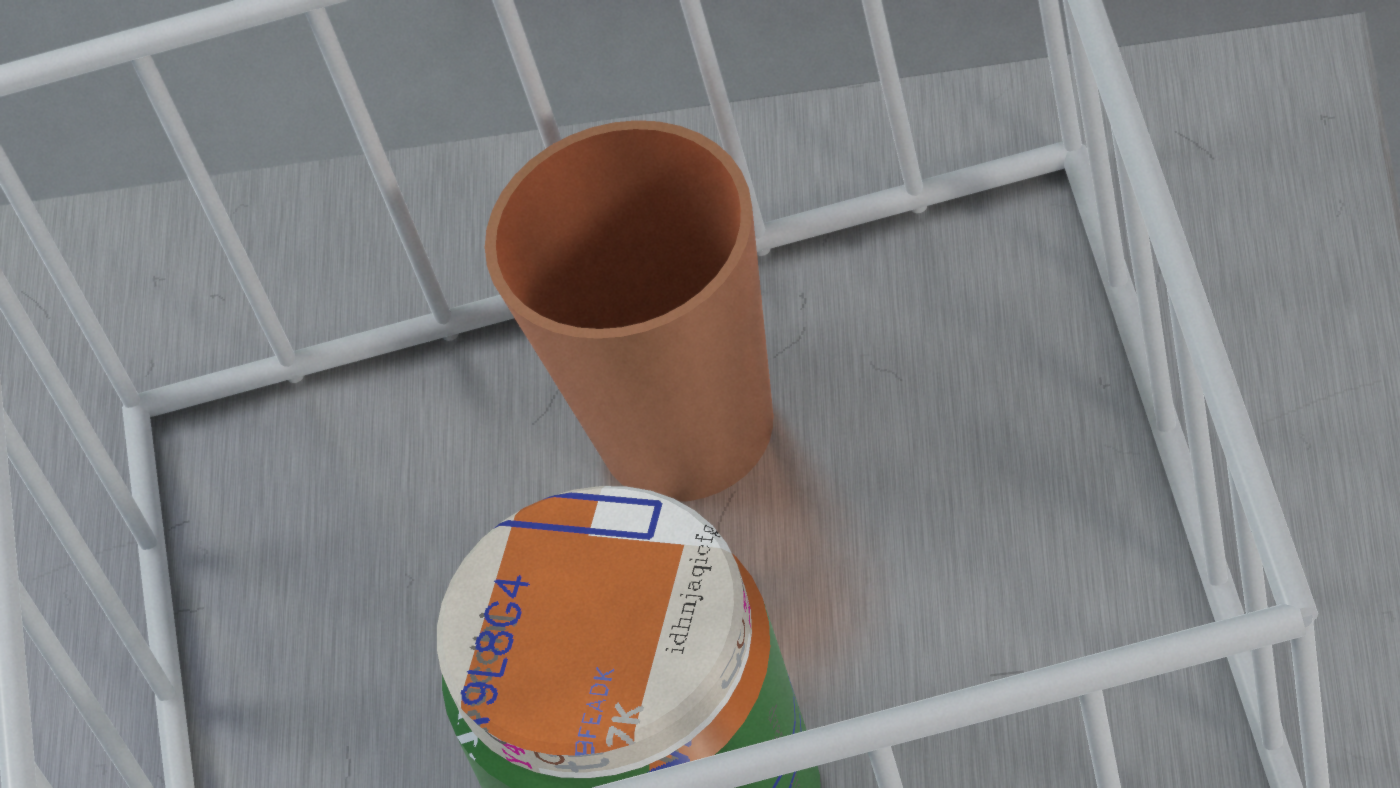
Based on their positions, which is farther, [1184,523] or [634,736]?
[1184,523]

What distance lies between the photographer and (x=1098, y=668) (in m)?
0.763

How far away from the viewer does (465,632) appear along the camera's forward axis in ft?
2.826

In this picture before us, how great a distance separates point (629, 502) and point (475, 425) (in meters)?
0.159

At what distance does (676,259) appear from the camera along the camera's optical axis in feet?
3.248

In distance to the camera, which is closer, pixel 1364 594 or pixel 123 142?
pixel 1364 594

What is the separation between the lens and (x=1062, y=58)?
99.7 centimetres

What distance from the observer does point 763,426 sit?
99.2 cm

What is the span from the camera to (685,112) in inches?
42.43

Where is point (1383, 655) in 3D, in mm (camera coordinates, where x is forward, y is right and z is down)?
(927, 177, 68)

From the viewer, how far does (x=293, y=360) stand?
104.0 cm

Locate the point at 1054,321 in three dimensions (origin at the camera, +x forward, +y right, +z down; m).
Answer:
(1.008, 0.100, -0.020)

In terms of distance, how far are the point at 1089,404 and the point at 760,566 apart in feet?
0.334

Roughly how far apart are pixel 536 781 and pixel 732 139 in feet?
0.732

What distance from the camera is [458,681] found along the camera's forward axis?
85.4 centimetres

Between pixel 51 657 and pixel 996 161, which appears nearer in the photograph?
pixel 51 657

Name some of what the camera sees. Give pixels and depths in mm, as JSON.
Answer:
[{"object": "cup", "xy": [637, 261], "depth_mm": 991}]

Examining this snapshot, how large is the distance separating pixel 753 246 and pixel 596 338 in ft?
0.167
